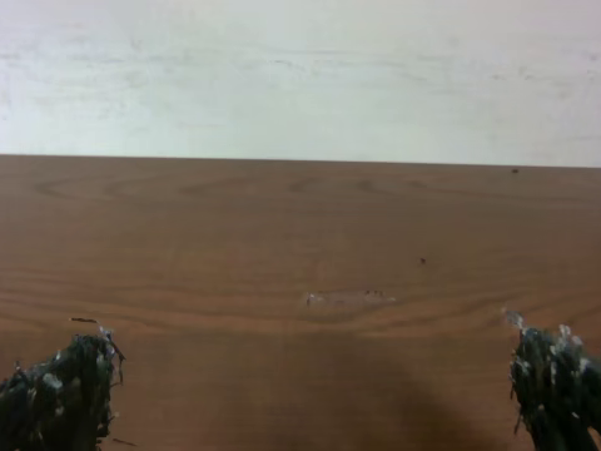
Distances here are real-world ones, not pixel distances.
Tell me the distance between the spot at pixel (128, 110) and the spot at pixel (298, 191). 0.275 m
Is it the spot at pixel (61, 224) or the spot at pixel (66, 144) that's closer to the camera? the spot at pixel (61, 224)
I'd like the distance from the camera to the spot at pixel (433, 199). 0.525 m
Need depth of the spot at pixel (309, 57) from the camera. 0.544 m
need distance the spot at pixel (140, 90) to the spot at pixel (309, 57) 0.240 m
Determine whether the spot at pixel (140, 90) is located at a distance greater than 1 m from the camera. Reply YES or NO. NO
Find the depth of the spot at pixel (128, 110). 0.580 m
Give the 3D distance separating the spot at pixel (66, 144) and the spot at pixel (61, 224). 0.214 m
